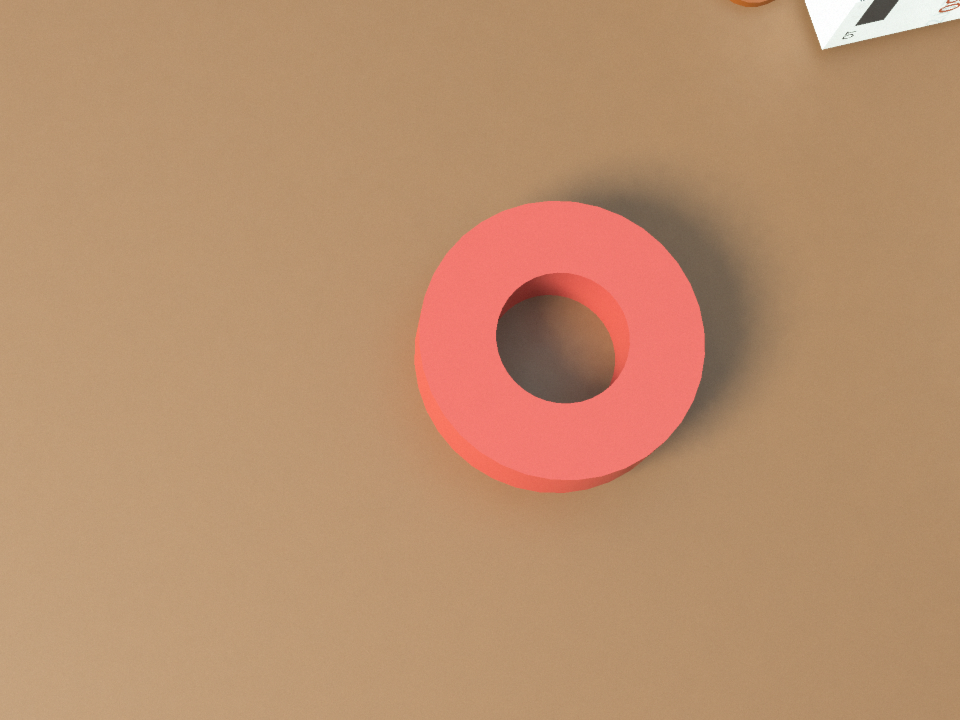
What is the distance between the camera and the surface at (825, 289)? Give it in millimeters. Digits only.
393
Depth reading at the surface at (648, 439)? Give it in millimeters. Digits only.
359
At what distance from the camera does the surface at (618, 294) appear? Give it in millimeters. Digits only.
367
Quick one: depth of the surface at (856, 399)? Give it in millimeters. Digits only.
387
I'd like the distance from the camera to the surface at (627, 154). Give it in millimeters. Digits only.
397
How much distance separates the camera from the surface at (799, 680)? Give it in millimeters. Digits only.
368
